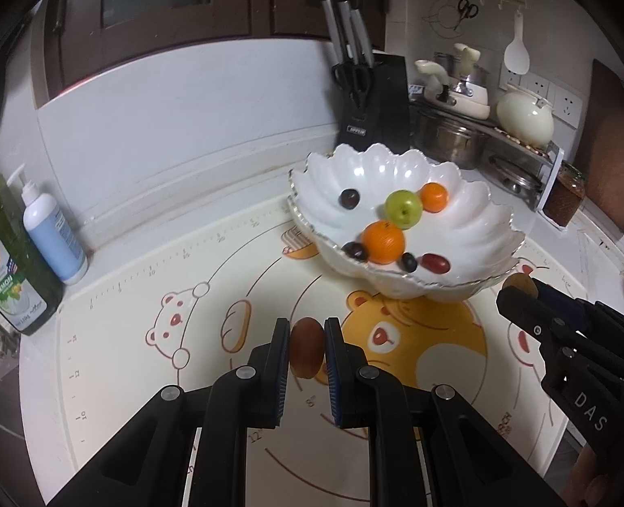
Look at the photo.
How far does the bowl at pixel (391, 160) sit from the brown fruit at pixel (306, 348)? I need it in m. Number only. 0.341
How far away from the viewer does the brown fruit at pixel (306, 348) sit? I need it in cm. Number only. 10.6
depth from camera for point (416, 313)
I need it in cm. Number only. 22.4
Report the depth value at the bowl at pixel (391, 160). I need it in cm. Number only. 36.0
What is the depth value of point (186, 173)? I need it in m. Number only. 0.348
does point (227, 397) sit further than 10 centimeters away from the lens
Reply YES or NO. NO
